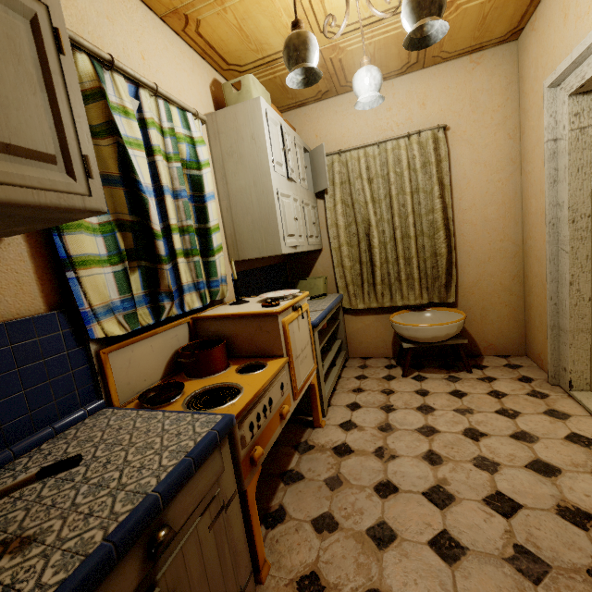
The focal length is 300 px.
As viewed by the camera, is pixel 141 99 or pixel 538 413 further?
pixel 538 413

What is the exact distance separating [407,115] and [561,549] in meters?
3.36

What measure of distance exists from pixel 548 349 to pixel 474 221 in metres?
1.33

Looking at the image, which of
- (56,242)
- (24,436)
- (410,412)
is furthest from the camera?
(410,412)

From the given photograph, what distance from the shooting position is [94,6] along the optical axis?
145 cm

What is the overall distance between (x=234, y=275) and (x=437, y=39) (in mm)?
1719

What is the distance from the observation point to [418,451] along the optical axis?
6.19 feet

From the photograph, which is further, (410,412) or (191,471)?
(410,412)

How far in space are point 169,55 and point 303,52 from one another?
1012 mm

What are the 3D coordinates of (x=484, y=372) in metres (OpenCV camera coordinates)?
(1.78, 0.72, 2.79)

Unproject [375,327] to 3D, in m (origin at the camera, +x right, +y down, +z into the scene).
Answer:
(0.93, 0.37, 3.47)

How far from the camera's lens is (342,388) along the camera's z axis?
2.86 metres

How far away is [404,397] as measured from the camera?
255cm

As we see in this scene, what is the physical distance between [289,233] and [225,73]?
59.2 inches

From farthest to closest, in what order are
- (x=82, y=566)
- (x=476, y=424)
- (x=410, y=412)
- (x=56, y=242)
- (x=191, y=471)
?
(x=410, y=412)
(x=476, y=424)
(x=56, y=242)
(x=191, y=471)
(x=82, y=566)

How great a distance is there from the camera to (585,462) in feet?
5.34

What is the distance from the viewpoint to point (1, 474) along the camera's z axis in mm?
908

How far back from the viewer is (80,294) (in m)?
1.20

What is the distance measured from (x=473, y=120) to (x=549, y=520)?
311 centimetres

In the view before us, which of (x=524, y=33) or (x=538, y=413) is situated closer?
(x=538, y=413)

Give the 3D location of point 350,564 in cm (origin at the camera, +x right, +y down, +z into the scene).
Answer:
(23, 116, 128)

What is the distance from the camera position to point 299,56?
5.03 ft

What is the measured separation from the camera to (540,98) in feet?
7.59
